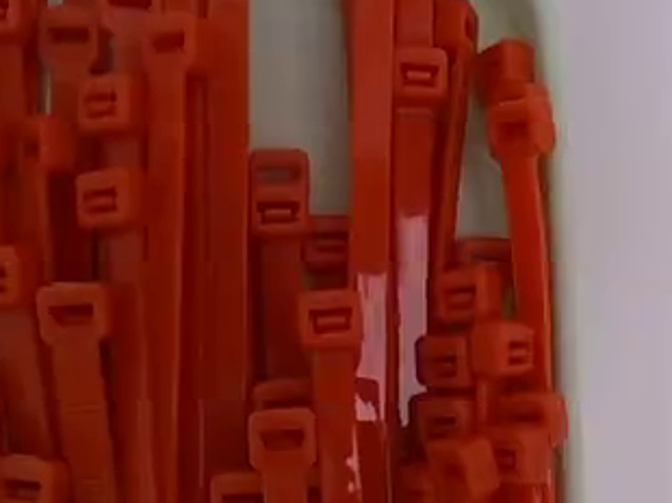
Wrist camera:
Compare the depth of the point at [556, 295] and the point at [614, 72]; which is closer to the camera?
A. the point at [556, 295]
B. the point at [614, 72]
A
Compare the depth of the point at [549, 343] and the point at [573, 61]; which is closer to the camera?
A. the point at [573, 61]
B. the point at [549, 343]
B
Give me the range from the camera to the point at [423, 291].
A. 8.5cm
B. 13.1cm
B
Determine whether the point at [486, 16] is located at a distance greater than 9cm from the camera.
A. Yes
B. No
A
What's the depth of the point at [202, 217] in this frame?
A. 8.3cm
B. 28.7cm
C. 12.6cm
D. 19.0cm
C
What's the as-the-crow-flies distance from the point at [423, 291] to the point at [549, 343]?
2.1cm
